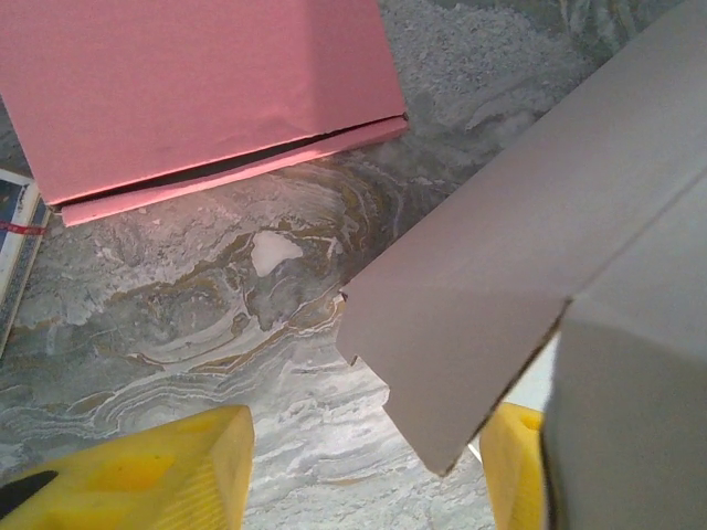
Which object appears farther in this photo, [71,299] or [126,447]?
[71,299]

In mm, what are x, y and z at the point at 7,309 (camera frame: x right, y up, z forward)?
(-127, -16, 154)

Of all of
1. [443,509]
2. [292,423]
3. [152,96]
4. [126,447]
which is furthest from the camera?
[443,509]

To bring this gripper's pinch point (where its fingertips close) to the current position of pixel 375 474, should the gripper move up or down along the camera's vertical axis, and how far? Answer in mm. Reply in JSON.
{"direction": "down", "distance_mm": 65}

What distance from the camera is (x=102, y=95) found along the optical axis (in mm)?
140

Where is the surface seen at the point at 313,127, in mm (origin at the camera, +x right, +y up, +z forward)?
(-17, 51, 160)

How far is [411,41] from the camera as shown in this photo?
0.20 meters

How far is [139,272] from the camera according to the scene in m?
0.17

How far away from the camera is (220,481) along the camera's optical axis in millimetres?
75

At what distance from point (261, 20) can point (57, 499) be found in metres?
0.15

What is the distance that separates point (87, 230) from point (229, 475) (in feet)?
0.43

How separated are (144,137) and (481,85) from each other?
153mm

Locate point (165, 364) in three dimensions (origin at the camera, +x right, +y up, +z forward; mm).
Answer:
(-80, -41, 179)

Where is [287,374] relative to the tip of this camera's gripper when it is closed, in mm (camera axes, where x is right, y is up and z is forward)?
(-33, -14, 100)

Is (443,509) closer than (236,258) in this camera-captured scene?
No

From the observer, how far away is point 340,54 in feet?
0.53

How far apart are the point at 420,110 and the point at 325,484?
0.18 m

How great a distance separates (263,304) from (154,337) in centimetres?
4.6

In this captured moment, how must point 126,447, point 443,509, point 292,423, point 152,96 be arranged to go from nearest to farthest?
point 126,447
point 152,96
point 292,423
point 443,509

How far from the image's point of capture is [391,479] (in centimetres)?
20.9

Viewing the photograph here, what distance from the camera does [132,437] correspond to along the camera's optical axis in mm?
74

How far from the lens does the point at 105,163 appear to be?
0.464 ft

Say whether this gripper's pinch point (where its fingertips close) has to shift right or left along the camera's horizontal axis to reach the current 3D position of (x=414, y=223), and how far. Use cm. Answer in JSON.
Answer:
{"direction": "right", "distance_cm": 2.5}

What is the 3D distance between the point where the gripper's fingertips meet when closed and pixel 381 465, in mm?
130

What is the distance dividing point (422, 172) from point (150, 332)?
0.14 m

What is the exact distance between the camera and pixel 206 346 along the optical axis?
18.3cm

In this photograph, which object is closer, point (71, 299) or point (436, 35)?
point (71, 299)
